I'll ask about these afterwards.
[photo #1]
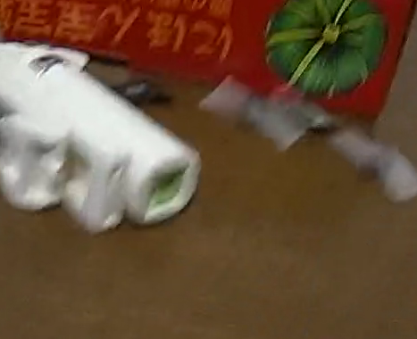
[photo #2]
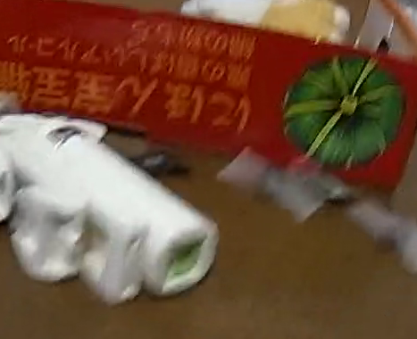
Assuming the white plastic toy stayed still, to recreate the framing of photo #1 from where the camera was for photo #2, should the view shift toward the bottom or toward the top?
toward the bottom

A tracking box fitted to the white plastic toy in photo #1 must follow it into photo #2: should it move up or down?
down

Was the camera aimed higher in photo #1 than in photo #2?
no

